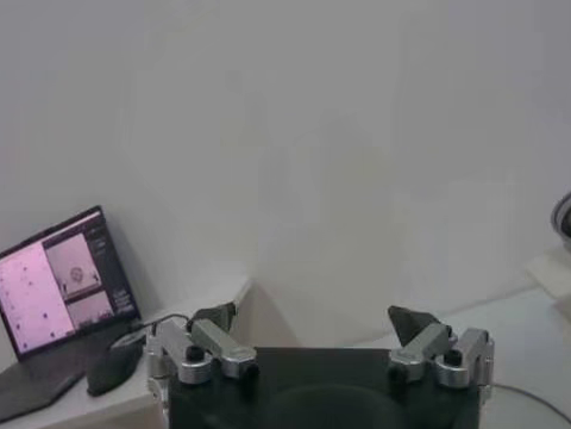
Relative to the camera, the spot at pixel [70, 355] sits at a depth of 77.2 centimeters.
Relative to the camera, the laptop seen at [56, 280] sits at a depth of 86.8 centimeters.
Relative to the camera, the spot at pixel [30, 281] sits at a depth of 89.0 centimeters.
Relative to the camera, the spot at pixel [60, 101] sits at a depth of 80.7 centimeters.
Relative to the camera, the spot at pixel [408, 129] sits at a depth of 66.6 centimeters.
